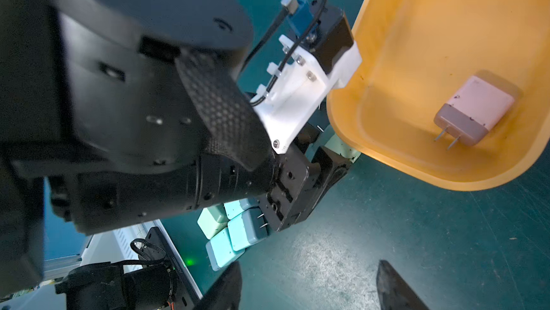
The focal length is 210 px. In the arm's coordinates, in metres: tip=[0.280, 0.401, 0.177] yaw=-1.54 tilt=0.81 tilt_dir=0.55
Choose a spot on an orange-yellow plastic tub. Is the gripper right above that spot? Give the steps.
Orange-yellow plastic tub: at (512, 29)
Spot straight below the gripper: (377, 237)
Gap right in the image ≈ 0.139 m
Gap up in the image ≈ 0.187 m
Image right, in the arm's axes = (cos(yaw), sin(yaw)) = (cos(-1.54), sin(-1.54)) = (0.031, -1.000)
Image up, in the arm's axes = (-sin(yaw), cos(yaw)) = (1.000, 0.031)
Move = gap right × image right + gap up × image up = 0.139 × (0.031, -1.000) + 0.187 × (1.000, 0.031) = (0.191, -0.133) m
New position = tip + move = (0.280, 0.401) + (0.191, -0.133) = (0.471, 0.268) m
Length of the move = √(0.191² + (-0.133)²) = 0.233 m
Lined up (within 0.02 m)? 0.233 ≥ 0.02, so no
